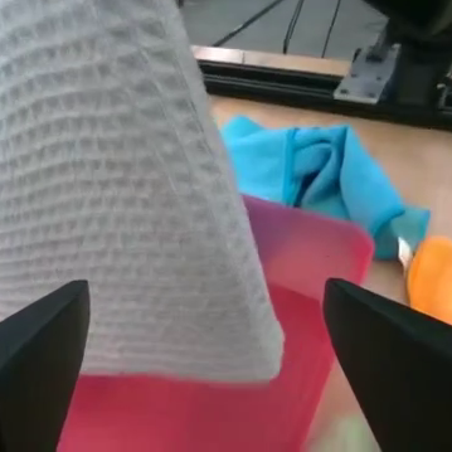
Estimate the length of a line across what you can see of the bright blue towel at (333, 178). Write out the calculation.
True size ≈ 21.7 cm
Edge pixels: (225, 126), (427, 223)
Apparent size = √((427 - 225)² + (223 - 126)²) = 224 px
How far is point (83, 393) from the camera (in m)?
0.254
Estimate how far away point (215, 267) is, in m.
0.137
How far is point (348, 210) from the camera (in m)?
0.330
